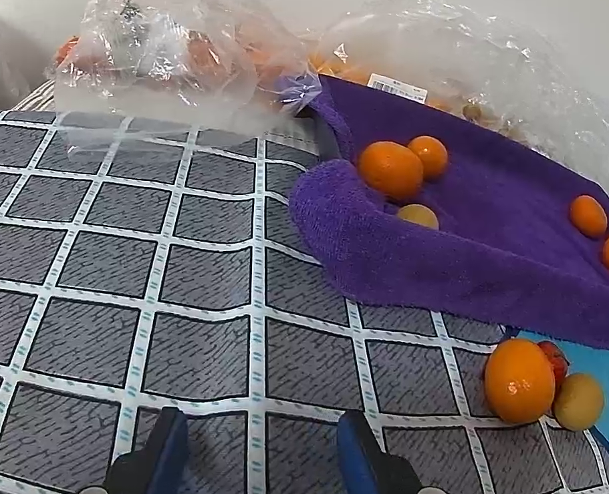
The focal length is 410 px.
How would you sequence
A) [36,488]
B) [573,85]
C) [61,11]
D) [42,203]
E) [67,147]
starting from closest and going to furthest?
[36,488]
[42,203]
[67,147]
[61,11]
[573,85]

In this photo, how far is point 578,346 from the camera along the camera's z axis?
200mm

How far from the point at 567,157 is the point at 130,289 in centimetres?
49.0

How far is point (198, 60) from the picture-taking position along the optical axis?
0.273 meters

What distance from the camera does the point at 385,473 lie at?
0.080 metres

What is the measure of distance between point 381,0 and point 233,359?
1.275ft

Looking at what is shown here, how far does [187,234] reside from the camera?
0.589ft

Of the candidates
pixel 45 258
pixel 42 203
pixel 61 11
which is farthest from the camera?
pixel 61 11

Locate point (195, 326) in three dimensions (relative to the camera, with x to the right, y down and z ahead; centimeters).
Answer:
(-3.9, 2.8, 14.2)

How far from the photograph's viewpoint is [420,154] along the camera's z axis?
0.884 feet

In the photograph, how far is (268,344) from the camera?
0.143 m

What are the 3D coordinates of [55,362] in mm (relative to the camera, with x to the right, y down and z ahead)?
(-82, 36, 114)

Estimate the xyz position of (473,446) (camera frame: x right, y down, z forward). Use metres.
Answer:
(0.066, 0.072, 0.132)

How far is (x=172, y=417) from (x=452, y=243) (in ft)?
0.411

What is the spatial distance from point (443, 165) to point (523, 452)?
7.68 inches

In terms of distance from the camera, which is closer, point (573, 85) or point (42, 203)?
point (42, 203)

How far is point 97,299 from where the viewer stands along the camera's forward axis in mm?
139

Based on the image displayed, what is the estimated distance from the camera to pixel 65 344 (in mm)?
121

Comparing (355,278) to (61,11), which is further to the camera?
(61,11)

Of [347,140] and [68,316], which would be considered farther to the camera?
[347,140]

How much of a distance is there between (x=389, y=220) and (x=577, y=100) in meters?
0.432

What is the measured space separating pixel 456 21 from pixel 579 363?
359 millimetres

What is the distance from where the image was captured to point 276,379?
0.132m
